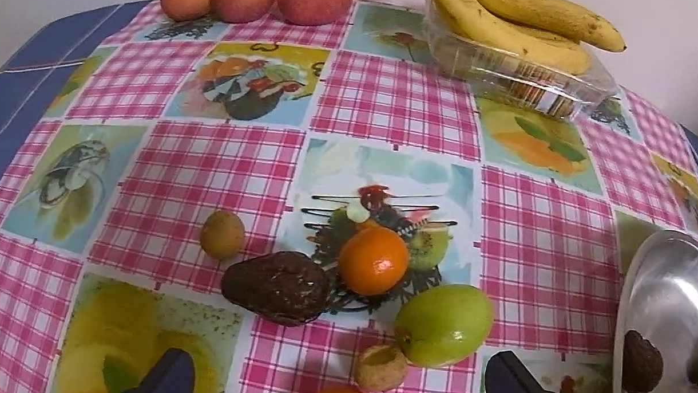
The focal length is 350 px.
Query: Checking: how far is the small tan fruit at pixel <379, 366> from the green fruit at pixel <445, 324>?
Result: 4 centimeters
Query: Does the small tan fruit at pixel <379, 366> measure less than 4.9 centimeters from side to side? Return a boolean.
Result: true
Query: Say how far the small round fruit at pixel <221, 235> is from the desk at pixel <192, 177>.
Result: 7 centimeters
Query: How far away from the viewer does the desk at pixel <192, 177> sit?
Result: 22 centimeters
